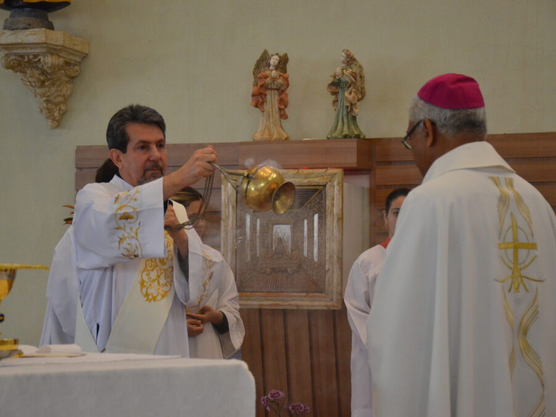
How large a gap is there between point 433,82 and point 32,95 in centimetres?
440

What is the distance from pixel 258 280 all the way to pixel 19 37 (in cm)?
242

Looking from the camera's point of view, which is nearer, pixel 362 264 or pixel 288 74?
pixel 362 264

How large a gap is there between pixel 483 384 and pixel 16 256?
15.1 ft

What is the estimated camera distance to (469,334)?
2.21 m

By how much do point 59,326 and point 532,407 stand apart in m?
1.90

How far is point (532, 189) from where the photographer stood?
2.44 metres

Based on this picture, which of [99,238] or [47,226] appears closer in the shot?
[99,238]

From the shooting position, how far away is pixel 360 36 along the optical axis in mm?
5431

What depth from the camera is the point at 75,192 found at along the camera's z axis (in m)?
5.97

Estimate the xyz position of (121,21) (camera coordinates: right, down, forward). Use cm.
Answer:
(-118, -142, 591)

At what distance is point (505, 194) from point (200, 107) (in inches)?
145

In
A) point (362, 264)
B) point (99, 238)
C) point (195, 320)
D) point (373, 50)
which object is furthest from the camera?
point (373, 50)

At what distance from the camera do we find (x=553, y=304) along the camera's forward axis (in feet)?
7.70

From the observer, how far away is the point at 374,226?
5.26m

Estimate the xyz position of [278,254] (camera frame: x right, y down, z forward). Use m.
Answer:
(0.01, 0.29, 4.95)

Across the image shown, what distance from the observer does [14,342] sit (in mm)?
1702

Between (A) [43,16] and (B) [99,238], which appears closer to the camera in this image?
(B) [99,238]

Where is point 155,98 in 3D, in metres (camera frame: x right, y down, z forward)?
(-0.92, -0.82, 5.83)

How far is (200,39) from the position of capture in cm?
575

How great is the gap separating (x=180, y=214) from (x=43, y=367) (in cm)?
179

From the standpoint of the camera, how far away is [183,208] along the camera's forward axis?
3.44 m

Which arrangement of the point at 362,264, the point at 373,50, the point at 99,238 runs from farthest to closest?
1. the point at 373,50
2. the point at 362,264
3. the point at 99,238
